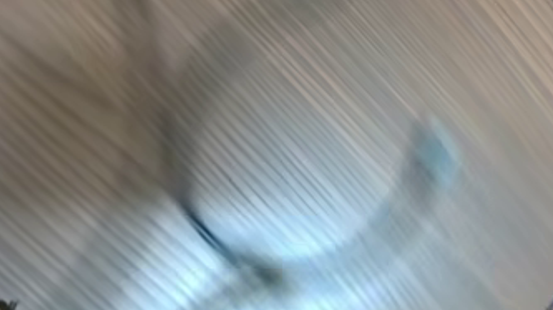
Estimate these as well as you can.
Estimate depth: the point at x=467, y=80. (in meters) About 0.337 meters
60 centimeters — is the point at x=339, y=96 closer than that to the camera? Yes
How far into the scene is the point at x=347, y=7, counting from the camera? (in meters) About 0.319 meters
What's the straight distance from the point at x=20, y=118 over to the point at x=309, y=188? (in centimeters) About 15.9 centimeters
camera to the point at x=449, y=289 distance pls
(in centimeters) About 33.1 centimeters
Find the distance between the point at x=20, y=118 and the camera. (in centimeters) About 27.7 centimeters
